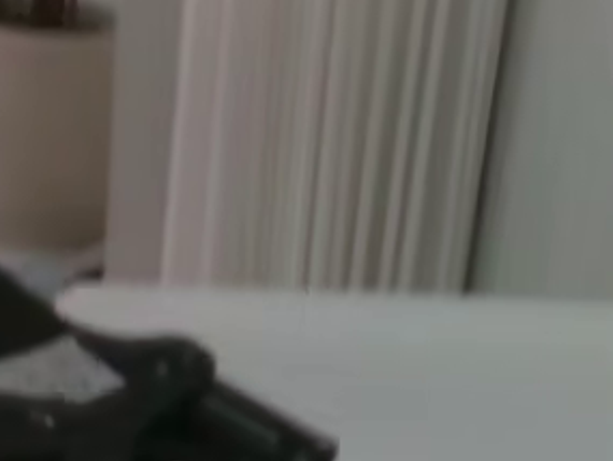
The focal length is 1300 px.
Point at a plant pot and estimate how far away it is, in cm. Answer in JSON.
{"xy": [11, 100], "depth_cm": 210.4}
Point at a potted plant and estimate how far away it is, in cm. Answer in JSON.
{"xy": [11, 46], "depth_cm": 207.0}
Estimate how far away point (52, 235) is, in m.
2.198
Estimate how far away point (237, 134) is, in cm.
181.0
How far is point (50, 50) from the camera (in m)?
2.073
